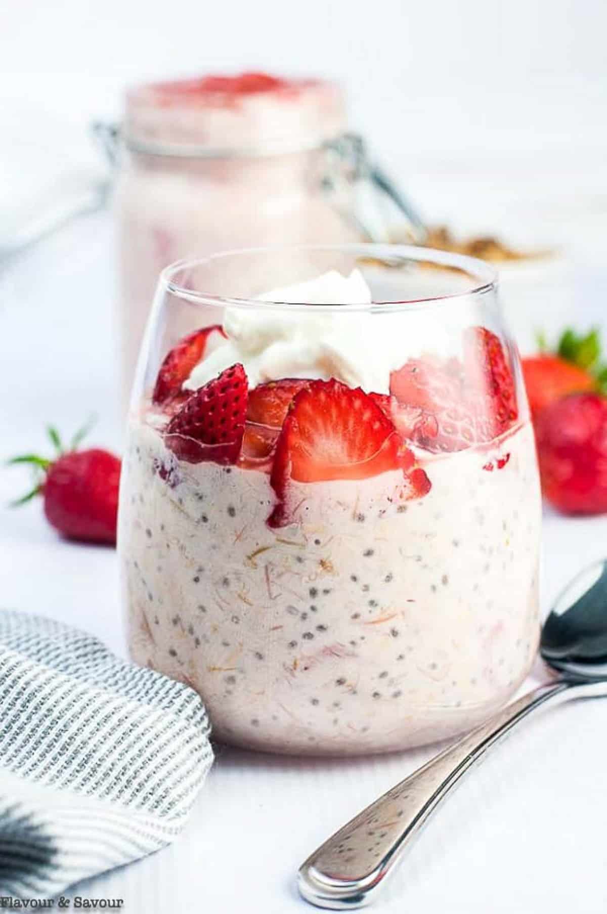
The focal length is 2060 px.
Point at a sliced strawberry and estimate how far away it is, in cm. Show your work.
Location: (334, 441)
Endpoints: (271, 473), (387, 418)
Size in pixels = √((387 − 271)² + (473 − 418)²) = 128 px
Physical size ≈ 2.7 cm
Distance = focal length × physical size ÷ size in pixels = 2060 × 2.7 ÷ 128 = 43.5 cm
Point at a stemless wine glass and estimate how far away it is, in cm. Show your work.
Location: (331, 496)
Endpoints: (309, 248), (353, 752)
Size in pixels = √((353 − 309)² + (752 − 248)²) = 506 px
Physical size ≈ 11.0 cm
Distance = focal length × physical size ÷ size in pixels = 2060 × 11.0 ÷ 506 = 44.8 cm
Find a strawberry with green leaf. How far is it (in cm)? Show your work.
Location: (76, 488)
Endpoints: (47, 430), (111, 544)
Size in pixels = √((111 − 47)² + (544 − 430)²) = 131 px
Physical size ≈ 3.8 cm
Distance = focal length × physical size ÷ size in pixels = 2060 × 3.8 ÷ 131 = 59.8 cm
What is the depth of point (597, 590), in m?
0.509
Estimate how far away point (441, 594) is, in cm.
44.9
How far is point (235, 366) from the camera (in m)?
0.443
